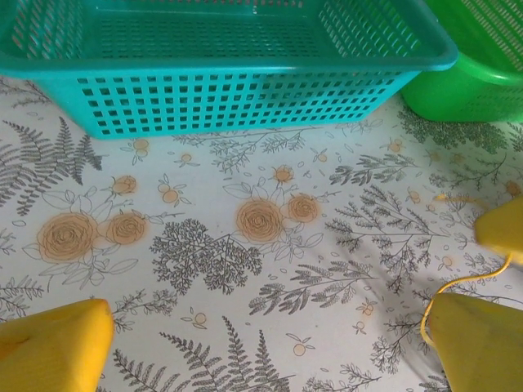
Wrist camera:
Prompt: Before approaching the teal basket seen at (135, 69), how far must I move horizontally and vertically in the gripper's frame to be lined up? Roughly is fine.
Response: Left 79 mm and up 58 mm.

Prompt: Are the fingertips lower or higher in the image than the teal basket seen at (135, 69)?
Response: Lower.

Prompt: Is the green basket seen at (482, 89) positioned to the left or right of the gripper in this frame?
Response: Right.

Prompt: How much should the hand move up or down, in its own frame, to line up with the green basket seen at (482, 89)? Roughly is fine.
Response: Up 31 mm.

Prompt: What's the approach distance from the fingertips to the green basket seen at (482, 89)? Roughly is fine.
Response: 258 mm.

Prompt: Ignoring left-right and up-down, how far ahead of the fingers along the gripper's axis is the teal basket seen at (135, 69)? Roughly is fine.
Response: 132 mm.

